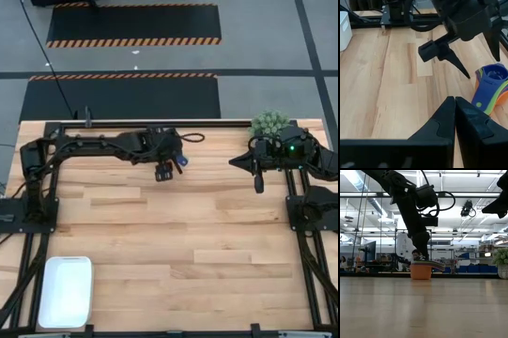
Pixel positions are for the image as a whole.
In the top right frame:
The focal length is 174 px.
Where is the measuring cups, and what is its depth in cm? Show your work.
Position in the image: (493, 87)
Edge pixels: (476, 76), (507, 98)
Size in the image = sqrt((507 - 476)**2 + (98 - 76)**2) = 38 px
True size ~ 8.0 cm
Depth = focal length * true size / size in the image = 174 * 8.0 / 38 = 36.6 cm
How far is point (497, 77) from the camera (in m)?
0.36
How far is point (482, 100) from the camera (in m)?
0.32
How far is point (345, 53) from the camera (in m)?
0.54
